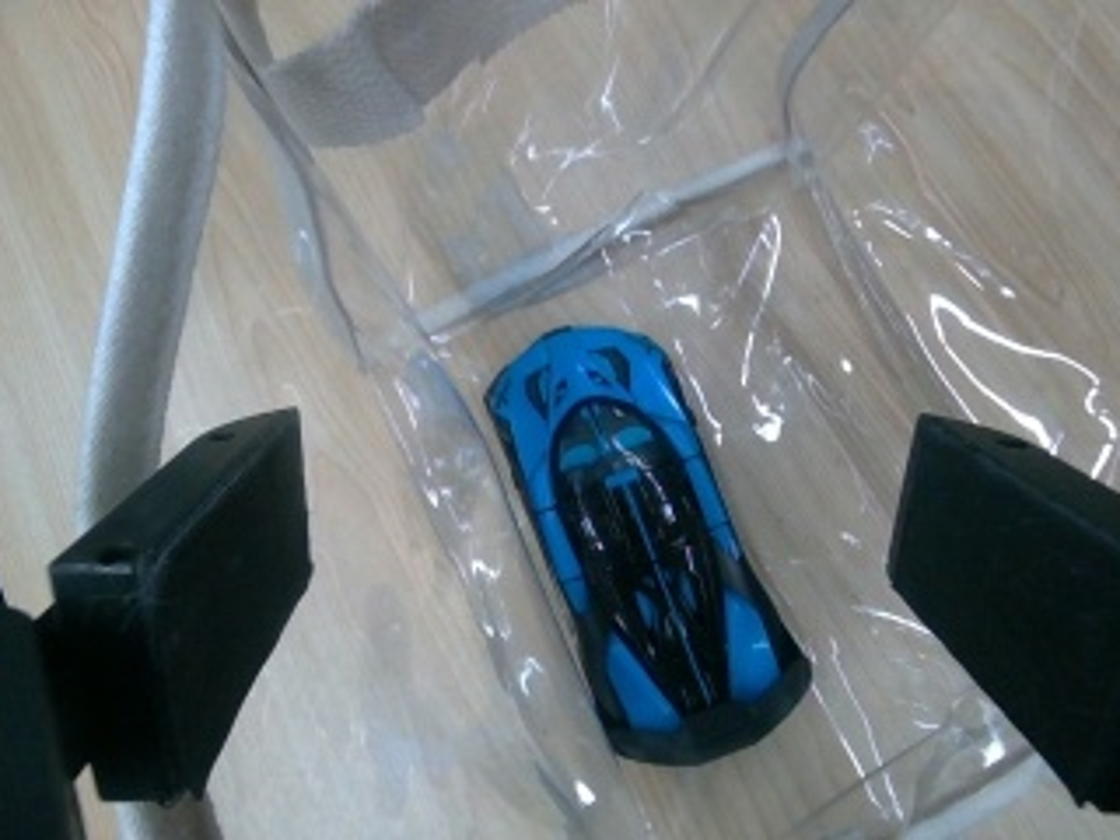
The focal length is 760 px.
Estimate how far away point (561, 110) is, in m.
0.325
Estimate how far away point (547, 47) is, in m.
0.333
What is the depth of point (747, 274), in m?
0.305
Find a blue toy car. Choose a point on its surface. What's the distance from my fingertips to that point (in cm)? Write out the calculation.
Where the fingertips would meet: pixel (583, 463), depth ≈ 11.2 cm
Blue toy car: pixel (687, 649), depth ≈ 24.1 cm
Forward = object depth − fingertip depth = 24.1 − 11.2 = 12.9 cm
Right of the fingertips ≈ 4.3 cm
Down from the fingertips ≈ 6.6 cm
Distance = √(forward² + right² + down²) = √(12.9² + 4.3² + 6.6²) = 15.1 cm
